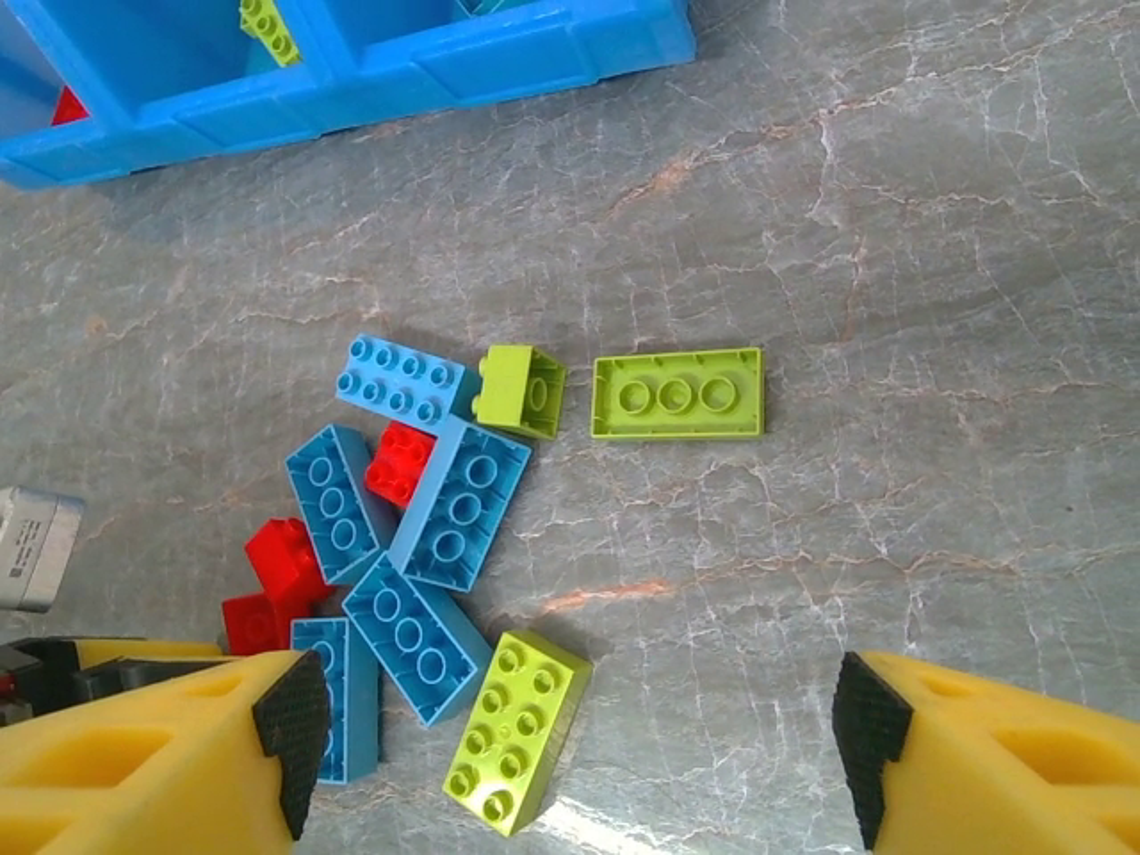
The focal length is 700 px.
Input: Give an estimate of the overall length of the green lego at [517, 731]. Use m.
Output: It's 0.065 meters long.
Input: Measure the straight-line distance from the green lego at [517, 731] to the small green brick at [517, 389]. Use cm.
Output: My estimate is 12.3 centimeters.
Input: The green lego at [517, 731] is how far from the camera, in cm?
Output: About 24.6 centimeters.
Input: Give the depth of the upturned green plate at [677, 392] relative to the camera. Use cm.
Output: The camera is 26.1 centimeters from the upturned green plate at [677, 392].
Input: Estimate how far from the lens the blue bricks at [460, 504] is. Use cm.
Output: About 27.4 centimeters from the camera.
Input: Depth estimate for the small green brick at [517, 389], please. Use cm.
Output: Looks like 26.4 centimeters.
